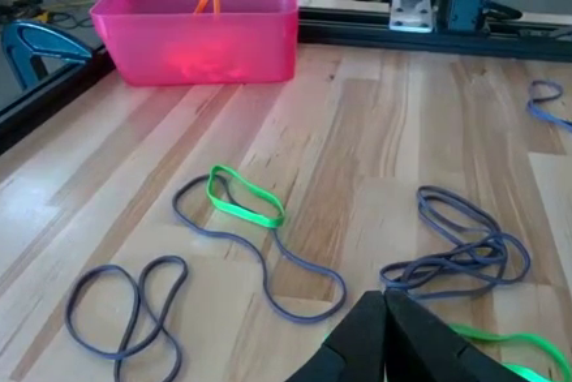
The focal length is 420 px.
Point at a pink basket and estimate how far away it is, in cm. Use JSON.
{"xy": [172, 46], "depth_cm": 38.3}
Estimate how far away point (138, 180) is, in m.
0.303
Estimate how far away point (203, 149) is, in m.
0.333
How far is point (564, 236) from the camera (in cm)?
27.1
